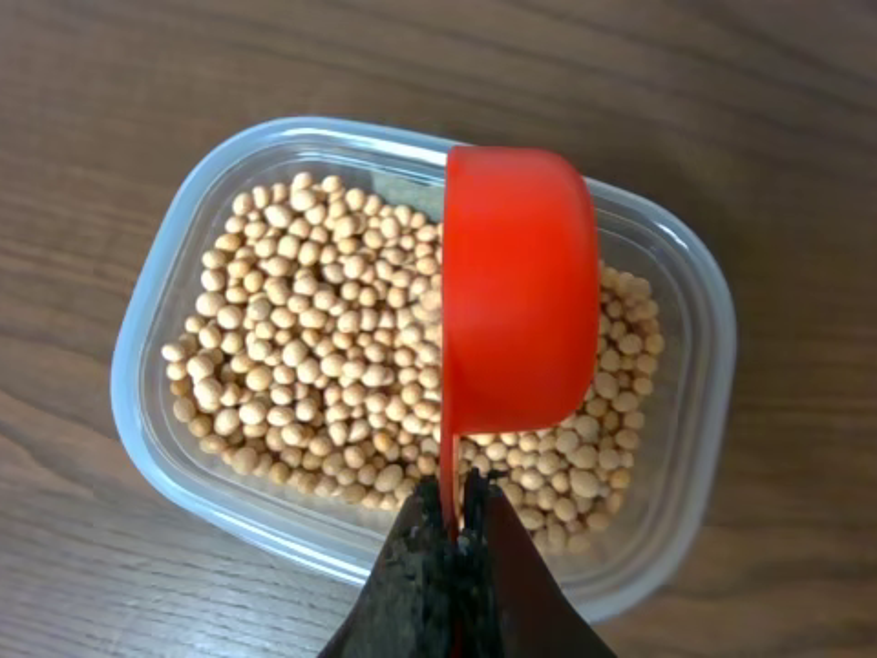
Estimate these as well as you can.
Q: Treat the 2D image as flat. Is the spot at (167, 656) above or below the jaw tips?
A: The spot at (167, 656) appears below the jaw tips in the 2D image.
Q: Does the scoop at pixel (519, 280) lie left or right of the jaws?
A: My answer: right.
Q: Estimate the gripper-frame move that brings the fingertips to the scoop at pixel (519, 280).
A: Move the gripper 0.5 inches right, 1.4 inches up and 0.9 inches forward.
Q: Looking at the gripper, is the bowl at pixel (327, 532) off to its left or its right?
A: Easy: left.
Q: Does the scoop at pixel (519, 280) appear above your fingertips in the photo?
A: Yes.
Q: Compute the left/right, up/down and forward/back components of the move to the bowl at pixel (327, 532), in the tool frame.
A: The hand-frame displacement from the fingertips to the bowl at pixel (327, 532) is 1.2 inches left, 1.8 inches down and 2.0 inches forward.
